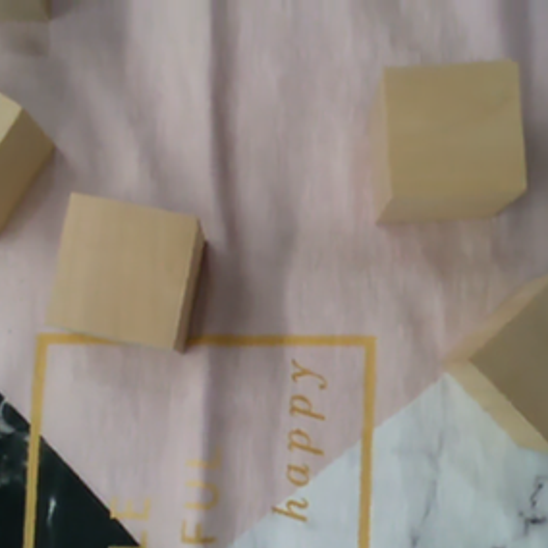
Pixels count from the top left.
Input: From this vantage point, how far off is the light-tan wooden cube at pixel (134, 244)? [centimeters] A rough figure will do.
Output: 39 centimeters
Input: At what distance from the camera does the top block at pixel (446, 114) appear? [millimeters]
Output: 389 millimeters
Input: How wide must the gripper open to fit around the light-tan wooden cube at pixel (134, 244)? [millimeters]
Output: 61 millimeters
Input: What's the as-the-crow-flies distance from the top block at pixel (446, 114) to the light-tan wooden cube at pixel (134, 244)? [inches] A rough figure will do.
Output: 6 inches
